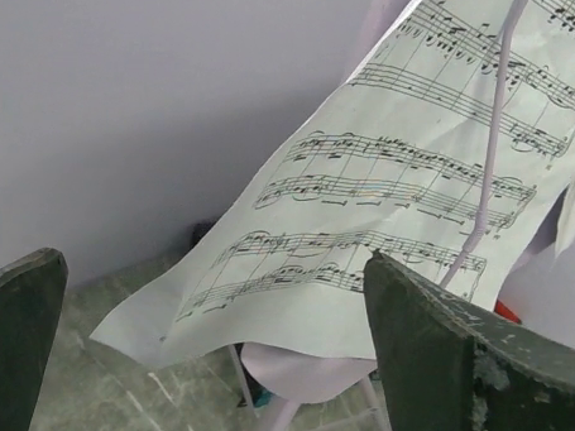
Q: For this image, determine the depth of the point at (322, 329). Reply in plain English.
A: The estimated depth of the point at (322, 329) from the camera is 0.247 metres.
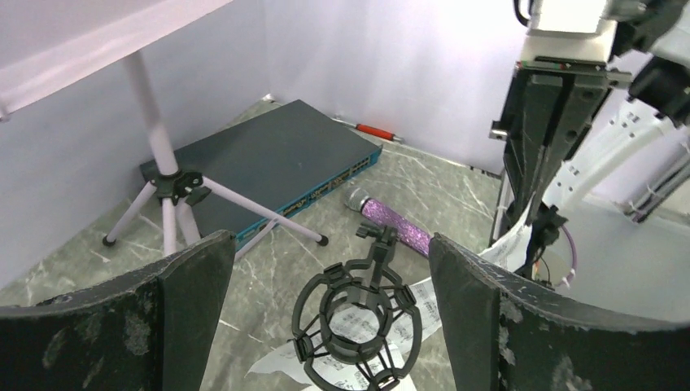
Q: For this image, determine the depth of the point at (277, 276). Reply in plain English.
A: The estimated depth of the point at (277, 276) from the camera is 0.618 metres.
